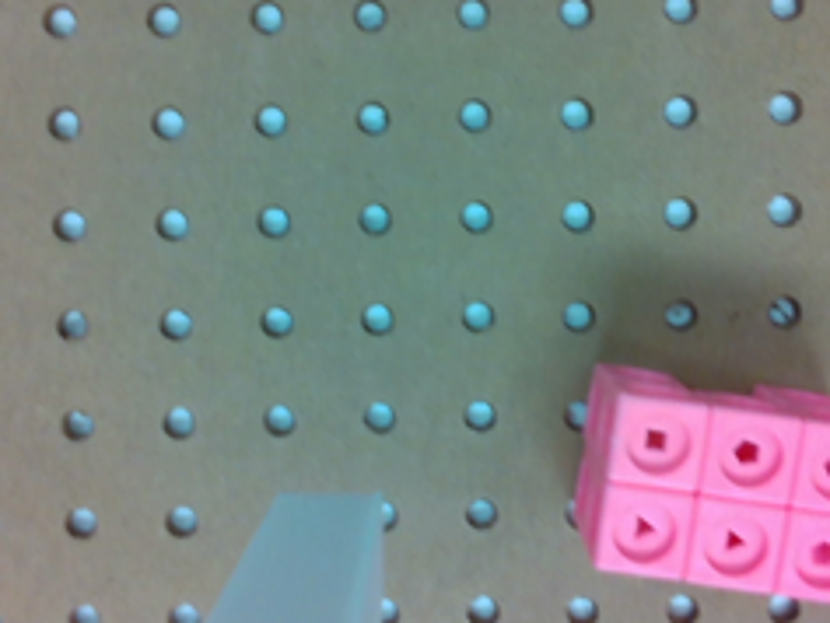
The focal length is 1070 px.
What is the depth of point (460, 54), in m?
0.264
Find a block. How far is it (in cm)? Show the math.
Pixel: (740, 537)
Edges: (694, 538), (784, 553)
Size in the image = √((784 − 694)² + (553 − 538)²) = 91 px
Physical size ≈ 2.0 cm
Distance = focal length × physical size / size in the image = 1070 × 2.0 / 91 = 23.5 cm
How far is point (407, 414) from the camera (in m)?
0.271
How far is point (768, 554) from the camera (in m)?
0.233
